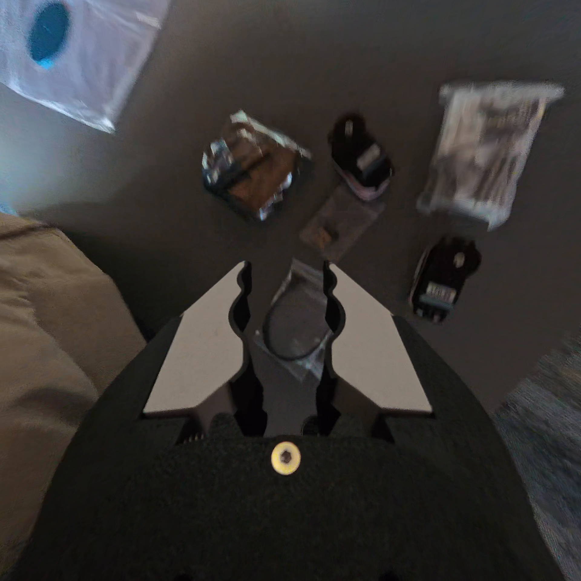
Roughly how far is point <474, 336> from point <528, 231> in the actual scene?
7.9 centimetres.
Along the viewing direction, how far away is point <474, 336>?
17.4 centimetres.
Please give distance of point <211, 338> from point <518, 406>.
108.4 centimetres.
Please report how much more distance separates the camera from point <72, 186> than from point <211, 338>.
22.1 centimetres.
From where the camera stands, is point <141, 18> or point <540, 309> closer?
Point <540, 309>.
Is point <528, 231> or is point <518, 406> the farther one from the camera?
Point <518, 406>.
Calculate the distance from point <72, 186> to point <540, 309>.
48.3 centimetres.
